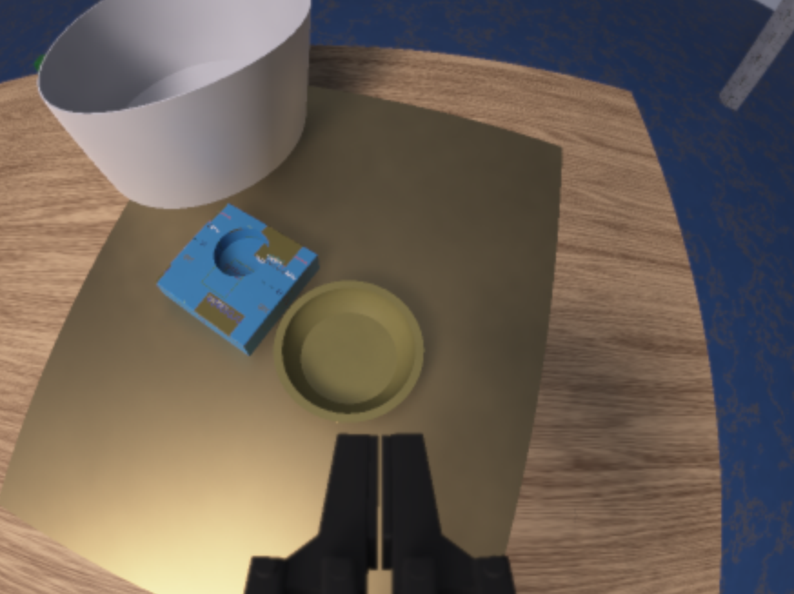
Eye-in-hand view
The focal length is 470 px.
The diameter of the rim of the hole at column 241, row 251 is 3.6 cm.
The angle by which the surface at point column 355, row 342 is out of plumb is 90°.
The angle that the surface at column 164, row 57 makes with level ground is 84°.
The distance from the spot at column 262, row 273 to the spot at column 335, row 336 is 5.9 cm.
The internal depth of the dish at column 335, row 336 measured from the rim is 1.6 cm.
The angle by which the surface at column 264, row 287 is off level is 0°.
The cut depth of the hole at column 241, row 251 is 1.3 cm.
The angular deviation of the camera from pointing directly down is 26°.
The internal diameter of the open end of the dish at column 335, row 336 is 7.4 cm.
